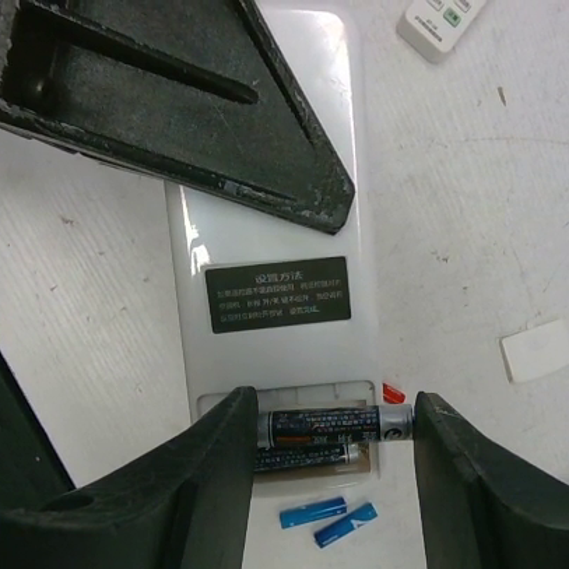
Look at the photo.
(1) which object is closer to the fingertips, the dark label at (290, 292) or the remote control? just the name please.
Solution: the dark label
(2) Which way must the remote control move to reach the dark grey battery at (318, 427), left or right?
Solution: left
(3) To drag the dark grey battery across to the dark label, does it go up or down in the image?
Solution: up
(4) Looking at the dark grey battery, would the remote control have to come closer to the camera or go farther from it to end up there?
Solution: closer
